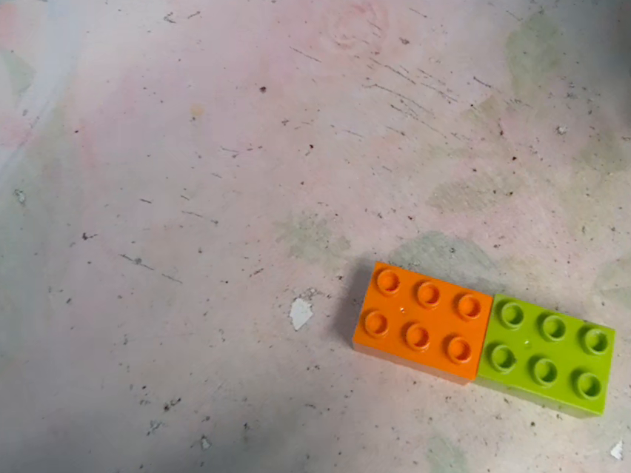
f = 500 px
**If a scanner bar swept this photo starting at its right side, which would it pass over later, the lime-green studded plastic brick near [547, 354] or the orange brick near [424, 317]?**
the orange brick

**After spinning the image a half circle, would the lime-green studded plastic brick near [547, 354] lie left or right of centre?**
left

